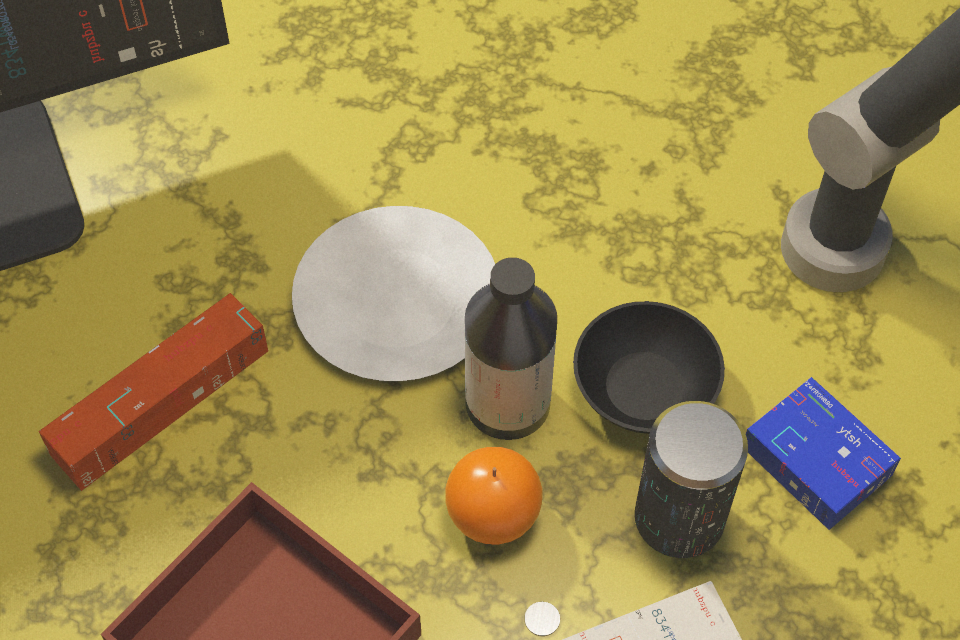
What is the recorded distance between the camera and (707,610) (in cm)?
110.8

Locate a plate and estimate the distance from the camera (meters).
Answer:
[390, 292], 1.267 meters

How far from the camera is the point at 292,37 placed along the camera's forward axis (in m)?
1.413

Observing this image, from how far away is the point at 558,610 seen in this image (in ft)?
3.713

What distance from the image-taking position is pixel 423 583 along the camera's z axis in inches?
44.96

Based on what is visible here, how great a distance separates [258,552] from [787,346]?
43.5 cm

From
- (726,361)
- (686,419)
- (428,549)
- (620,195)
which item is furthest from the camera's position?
(620,195)

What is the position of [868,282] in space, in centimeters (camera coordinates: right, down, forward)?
(30.8, -3.0, 127.1)

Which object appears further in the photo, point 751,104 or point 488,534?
point 751,104

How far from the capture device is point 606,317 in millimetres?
1222

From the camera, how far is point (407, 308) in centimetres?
125.9

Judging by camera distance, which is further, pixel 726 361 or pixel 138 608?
pixel 726 361

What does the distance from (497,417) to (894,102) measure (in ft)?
1.172

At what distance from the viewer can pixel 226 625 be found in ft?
3.680

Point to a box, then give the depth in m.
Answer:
(154, 391), 1.178 m

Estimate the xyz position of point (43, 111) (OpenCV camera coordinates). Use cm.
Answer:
(-36.9, -17.6, 135.5)

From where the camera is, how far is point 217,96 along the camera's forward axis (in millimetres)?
1377

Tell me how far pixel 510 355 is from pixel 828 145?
0.281 meters

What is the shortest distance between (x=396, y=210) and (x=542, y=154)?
139 mm
